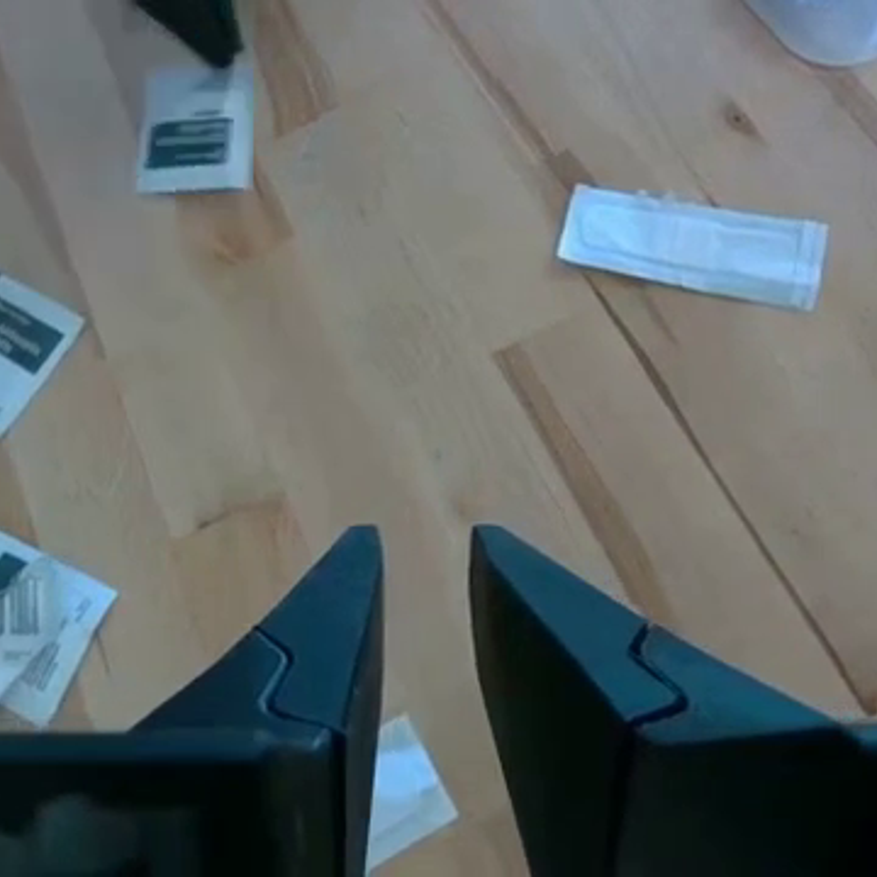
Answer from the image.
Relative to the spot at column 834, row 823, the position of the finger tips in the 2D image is higher.
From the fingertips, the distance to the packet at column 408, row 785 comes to 16.0 cm.
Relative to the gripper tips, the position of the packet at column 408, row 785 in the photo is lower.
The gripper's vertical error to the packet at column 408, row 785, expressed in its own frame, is 13.0 cm down.
